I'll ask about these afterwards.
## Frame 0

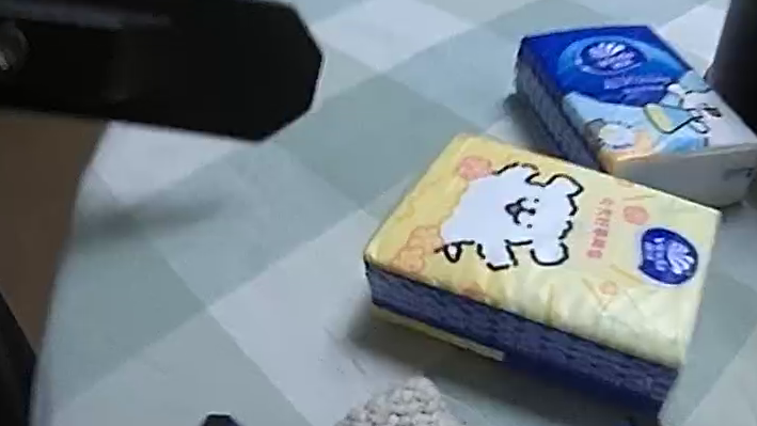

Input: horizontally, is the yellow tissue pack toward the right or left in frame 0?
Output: right
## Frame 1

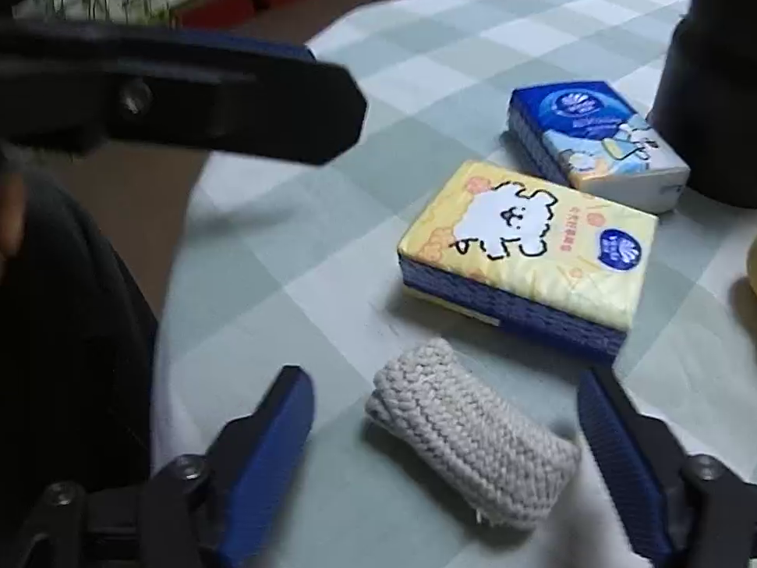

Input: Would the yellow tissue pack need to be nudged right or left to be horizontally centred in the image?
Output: left
